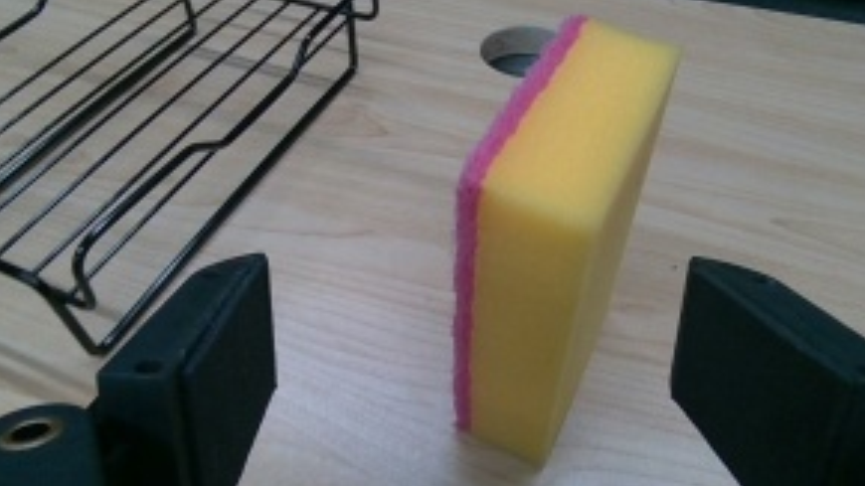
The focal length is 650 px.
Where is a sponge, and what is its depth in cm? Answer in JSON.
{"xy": [556, 234], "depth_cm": 12.3}
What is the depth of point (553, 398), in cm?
16.8
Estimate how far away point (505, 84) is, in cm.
33.0
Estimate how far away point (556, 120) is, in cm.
13.4
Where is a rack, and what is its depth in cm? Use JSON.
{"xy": [73, 144], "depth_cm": 31.0}
